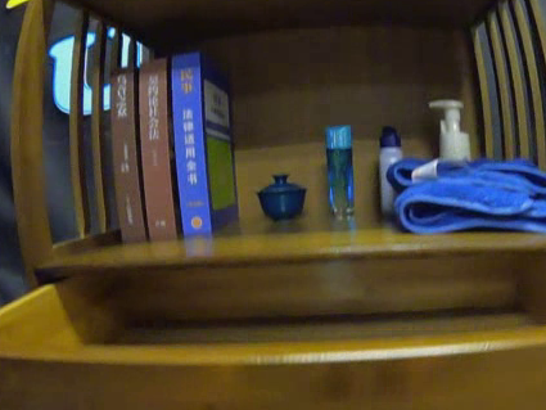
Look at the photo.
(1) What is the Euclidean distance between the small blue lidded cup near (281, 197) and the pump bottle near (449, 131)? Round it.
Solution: roughly 26 cm
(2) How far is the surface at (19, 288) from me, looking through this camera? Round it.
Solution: roughly 111 cm
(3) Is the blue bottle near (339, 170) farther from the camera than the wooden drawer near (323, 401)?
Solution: yes
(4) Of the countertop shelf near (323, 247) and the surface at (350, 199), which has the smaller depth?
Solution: the countertop shelf near (323, 247)
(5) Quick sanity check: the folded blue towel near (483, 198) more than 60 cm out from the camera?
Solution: no
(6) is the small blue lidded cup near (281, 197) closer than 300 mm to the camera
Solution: no
